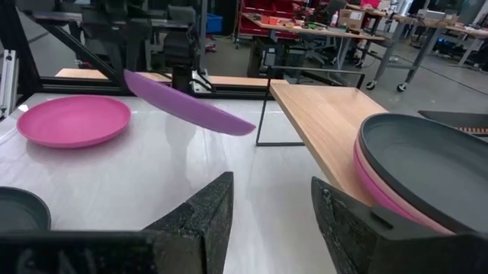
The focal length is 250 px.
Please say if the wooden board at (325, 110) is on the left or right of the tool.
right
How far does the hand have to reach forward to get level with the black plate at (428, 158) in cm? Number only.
18
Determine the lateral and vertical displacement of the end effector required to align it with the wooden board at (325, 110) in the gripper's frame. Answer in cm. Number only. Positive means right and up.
[12, -4]
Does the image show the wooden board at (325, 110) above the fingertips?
yes
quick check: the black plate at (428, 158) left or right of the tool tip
right
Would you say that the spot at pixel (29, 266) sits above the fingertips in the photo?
no
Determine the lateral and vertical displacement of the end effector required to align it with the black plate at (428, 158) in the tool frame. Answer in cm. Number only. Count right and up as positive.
[21, -7]
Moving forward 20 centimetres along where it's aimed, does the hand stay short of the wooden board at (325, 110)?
yes
